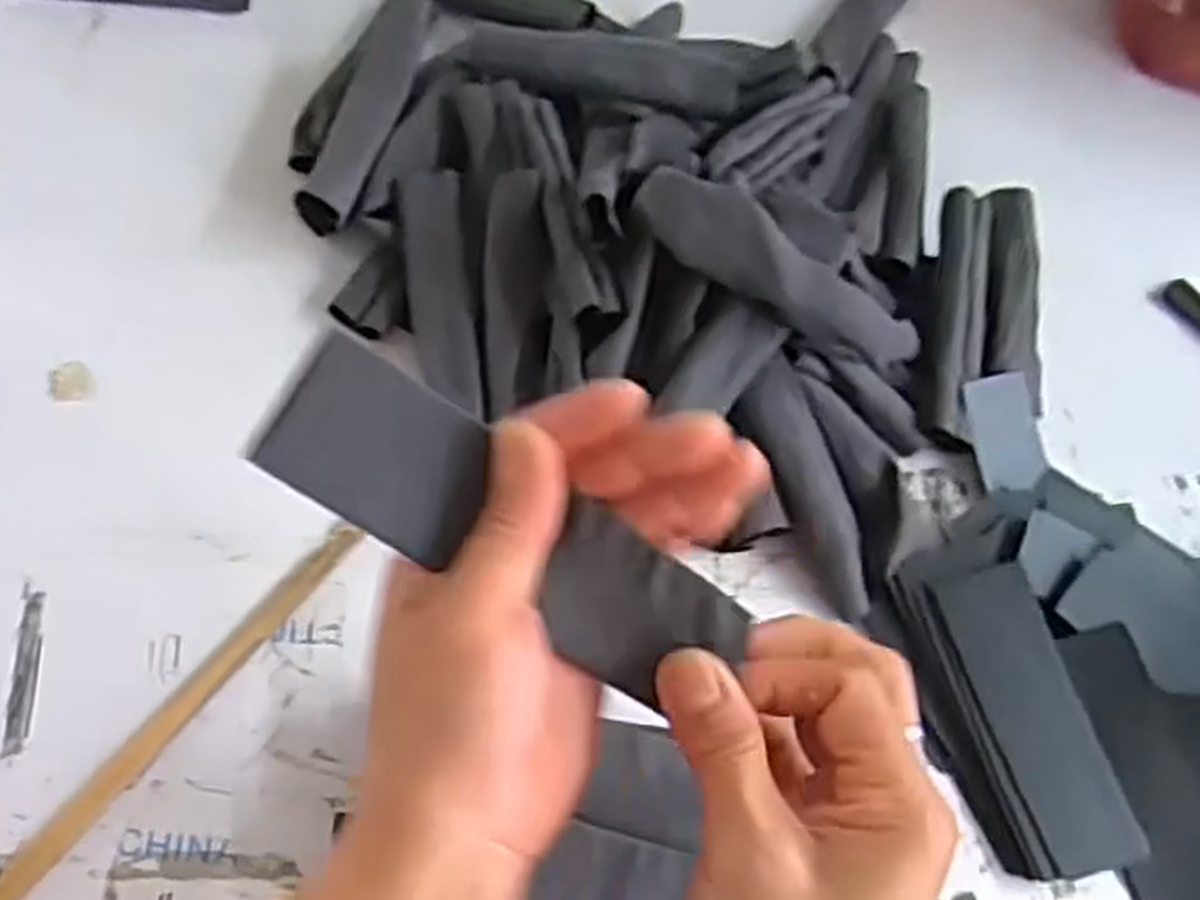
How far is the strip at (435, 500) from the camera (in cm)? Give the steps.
Endpoints: (296, 377), (735, 668)
True size ≈ 15.0 cm
Size in pixels = √((735 - 296)² + (668 - 377)²) = 527 px
Focal length ≈ 1100 px
Distance from the camera = focal length × true size / size in pixels = 1100 × 15.0 / 527 = 31.3 cm
